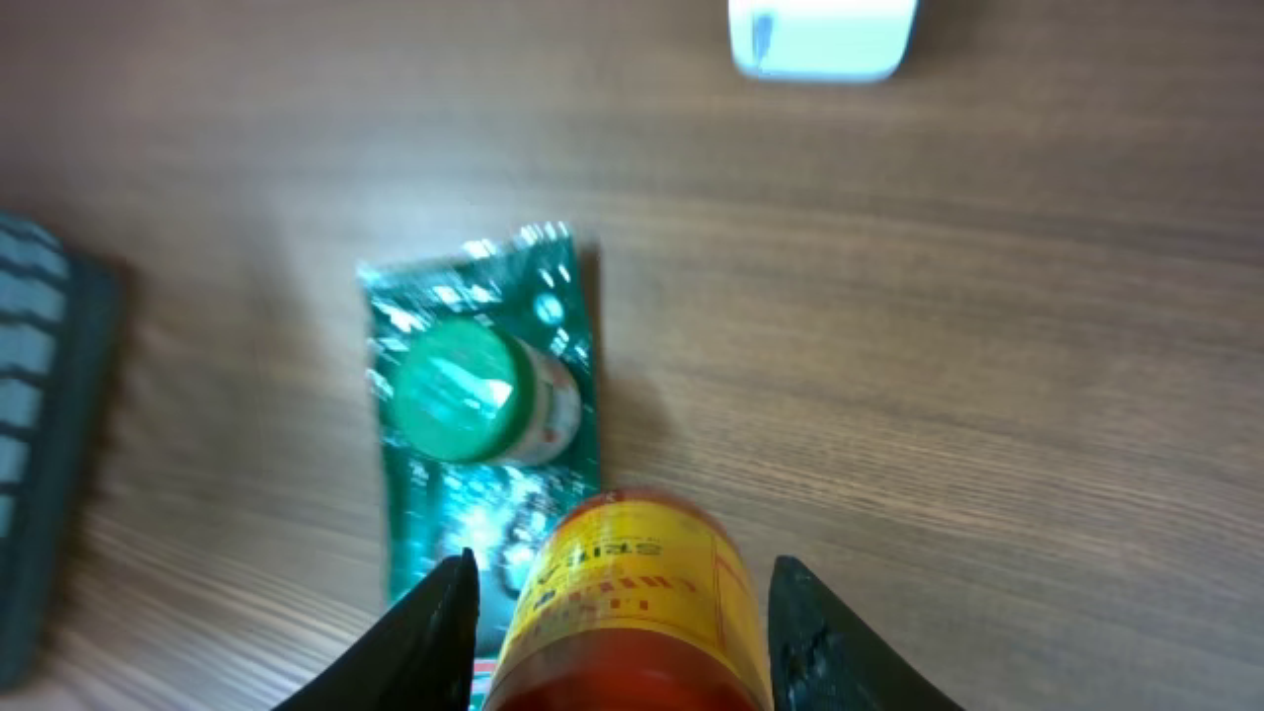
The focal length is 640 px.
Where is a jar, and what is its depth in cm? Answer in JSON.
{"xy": [484, 394], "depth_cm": 28.4}
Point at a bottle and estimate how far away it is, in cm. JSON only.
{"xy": [634, 638], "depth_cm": 8.6}
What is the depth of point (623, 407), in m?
0.36
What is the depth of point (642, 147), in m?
0.38
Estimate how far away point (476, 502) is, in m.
0.36
